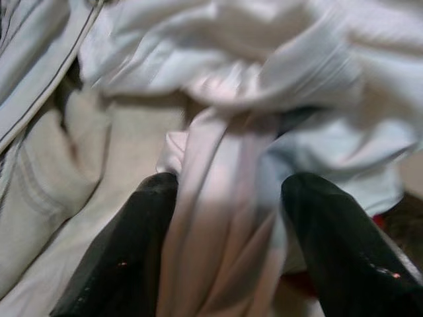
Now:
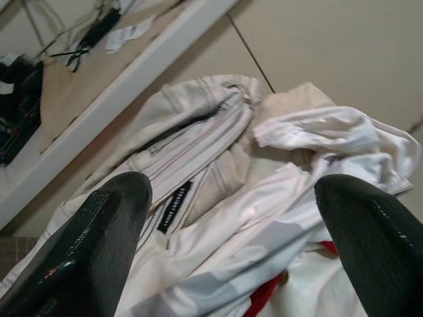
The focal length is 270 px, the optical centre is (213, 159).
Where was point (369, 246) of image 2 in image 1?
on the gripper
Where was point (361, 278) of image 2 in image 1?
on the gripper
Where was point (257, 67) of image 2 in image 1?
out of view
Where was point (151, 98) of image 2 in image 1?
out of view
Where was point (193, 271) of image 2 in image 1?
out of view
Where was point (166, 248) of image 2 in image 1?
out of view
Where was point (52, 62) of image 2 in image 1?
out of view
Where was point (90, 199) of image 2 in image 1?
on the gripper
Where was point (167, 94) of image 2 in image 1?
out of view
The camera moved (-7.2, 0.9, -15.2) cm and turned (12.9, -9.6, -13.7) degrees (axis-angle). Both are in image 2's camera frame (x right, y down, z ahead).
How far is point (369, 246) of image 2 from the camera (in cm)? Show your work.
Match in image 1: it moves with the camera, so can't triangulate
Depth by eye ≈ 7.1 cm
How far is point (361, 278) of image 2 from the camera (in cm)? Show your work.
Match in image 1: it moves with the camera, so can't triangulate
Depth by eye ≈ 7.6 cm
